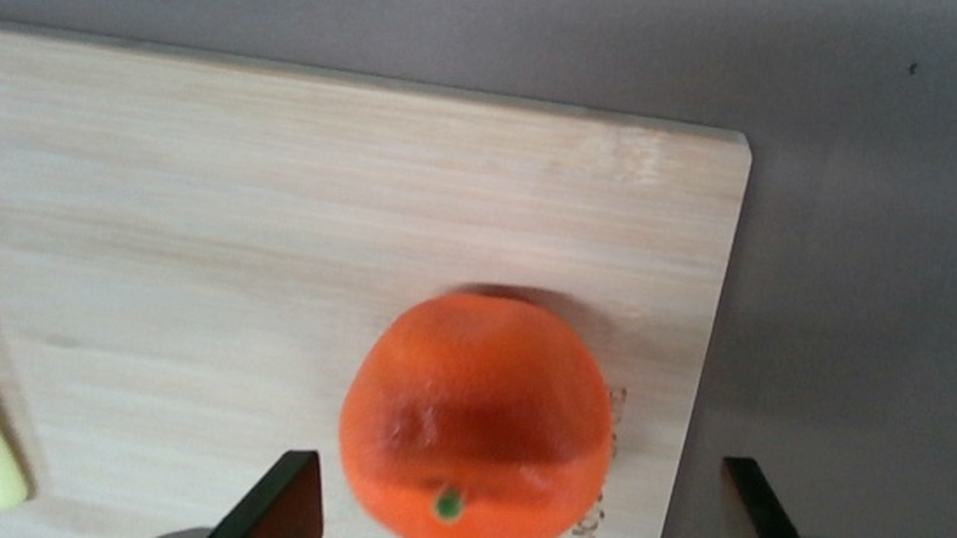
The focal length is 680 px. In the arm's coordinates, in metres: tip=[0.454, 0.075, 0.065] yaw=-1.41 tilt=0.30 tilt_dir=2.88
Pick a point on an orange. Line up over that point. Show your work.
Orange: pixel (479, 427)
Where the gripper would land: (525, 481)
Offset right in the picture ≈ -0.011 m
Offset up in the picture ≈ 0.015 m
Picture right, in the arm's axes = (cos(yaw), sin(yaw)) = (cos(-1.41), sin(-1.41)) = (0.160, -0.987)
Picture up, in the arm's axes = (-sin(yaw), cos(yaw)) = (0.987, 0.160)
Move = offset right × picture right + offset up × picture up = -0.011 × (0.160, -0.987) + 0.015 × (0.987, 0.160) = (0.013, 0.013) m
Target = tip + move = (0.454, 0.075) + (0.013, 0.013) = (0.467, 0.088) m
Length of the move = √(0.013² + 0.013²) = 0.018 m
Lined up before moving (within 0.02 m)? 0.018 < 0.02, so yes
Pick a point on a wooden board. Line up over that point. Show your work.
Wooden board: pixel (219, 222)
Where the gripper would land: (525, 481)
Offset right in the picture ≈ -0.106 m
Offset up in the picture ≈ 0.048 m
Picture right, in the arm's axes = (cos(yaw), sin(yaw)) = (cos(-1.41), sin(-1.41)) = (0.160, -0.987)
Picture up, in the arm's axes = (-sin(yaw), cos(yaw)) = (0.987, 0.160)
Move = offset right × picture right + offset up × picture up = -0.106 × (0.160, -0.987) + 0.048 × (0.987, 0.160) = (0.030, 0.112) m
Target = tip + move = (0.454, 0.075) + (0.030, 0.112) = (0.484, 0.187) m
Length of the move = √(0.030² + 0.112²) = 0.116 m
Lined up before moving (within 0.02 m)? 0.116 ≥ 0.02, so no
